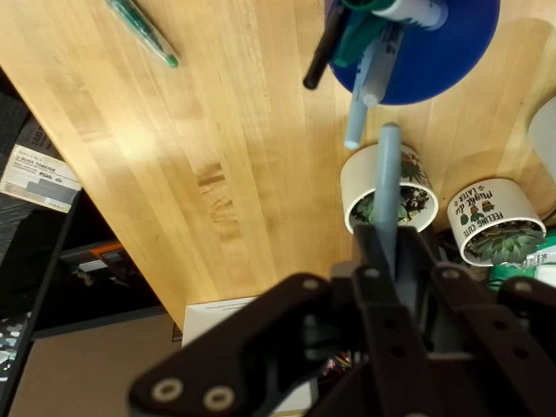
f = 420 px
How much distance separates the camera from the loose green pen seen at x=144, y=35?
1: 847 mm
2: 491 mm
3: 285 mm
Answer: 3
Looking at this photo, what's the depth of the surface at x=425, y=50?
1: 214 mm
2: 79 mm
3: 130 mm
4: 354 mm
Answer: 1
At what distance from the camera does the surface at x=277, y=171 appear?
1: 607 mm
2: 395 mm
Answer: 2
I'm checking: the wooden table seen at x=264, y=242 further than 300 mm from the camera?
1: Yes
2: No
Answer: 1
Of the surface at x=72, y=223 and the surface at x=310, y=333, which sits deeper in the scene?
1: the surface at x=310, y=333
2: the surface at x=72, y=223
Answer: 2
distance camera the surface at x=191, y=289
1: 263 mm
2: 552 mm
3: 125 mm
4: 59 mm
Answer: 2
How far back from the lens is the surface at x=72, y=94?
1: 332 mm
2: 523 mm
Answer: 1
